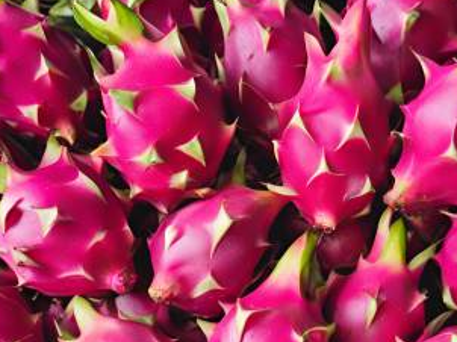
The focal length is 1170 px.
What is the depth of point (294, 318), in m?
0.715
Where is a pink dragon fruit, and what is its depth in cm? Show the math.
Pixel: (336, 130)
Edges: (324, 230), (351, 6)
Size in the image = √((351 − 324)² + (230 − 6)²) = 226 px
True size ≈ 14.0 cm
Depth = focal length × true size / size in the image = 1170 × 14.0 / 226 = 72.5 cm
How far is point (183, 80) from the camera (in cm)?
75.2
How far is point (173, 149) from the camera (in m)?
0.755
